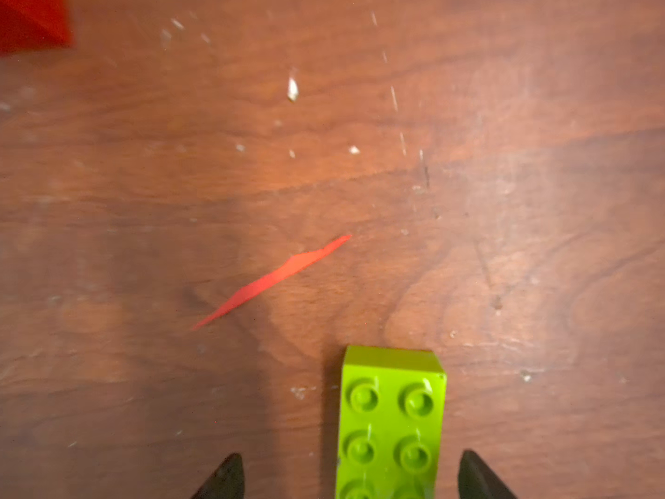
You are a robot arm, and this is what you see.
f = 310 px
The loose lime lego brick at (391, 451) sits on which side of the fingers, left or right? Right
